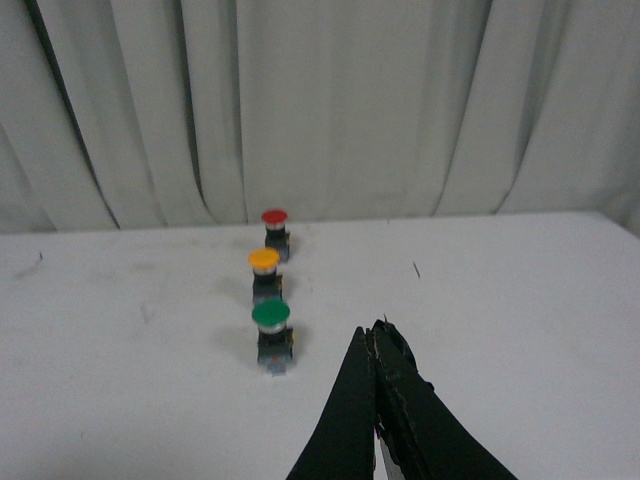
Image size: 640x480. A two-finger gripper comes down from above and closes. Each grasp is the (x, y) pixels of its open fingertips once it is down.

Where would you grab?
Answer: [[245, 334], [302, 332]]

